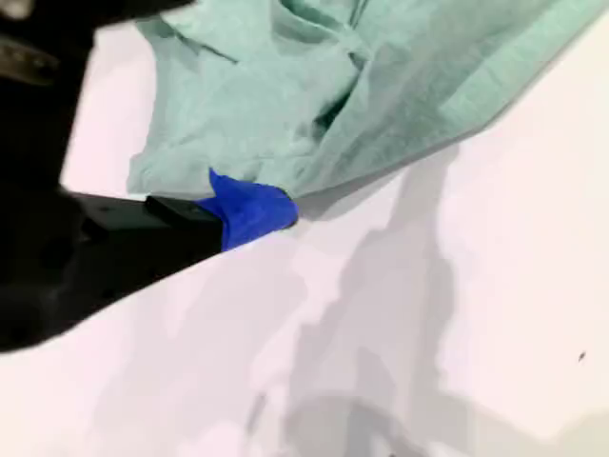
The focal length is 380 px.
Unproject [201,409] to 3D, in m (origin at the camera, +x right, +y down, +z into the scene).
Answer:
(-0.051, 0.084, 0.179)

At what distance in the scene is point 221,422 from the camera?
0.17m

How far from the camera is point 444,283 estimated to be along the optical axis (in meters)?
0.14

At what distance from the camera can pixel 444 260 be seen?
138mm

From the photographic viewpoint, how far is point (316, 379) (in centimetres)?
15.5

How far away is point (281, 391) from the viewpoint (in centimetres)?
16.1

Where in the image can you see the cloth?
(314, 106)

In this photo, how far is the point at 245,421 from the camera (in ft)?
0.55

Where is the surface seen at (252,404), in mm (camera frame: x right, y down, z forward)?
(-24, 76, 166)

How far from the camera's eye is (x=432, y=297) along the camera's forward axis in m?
0.14

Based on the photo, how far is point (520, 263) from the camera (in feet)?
0.41
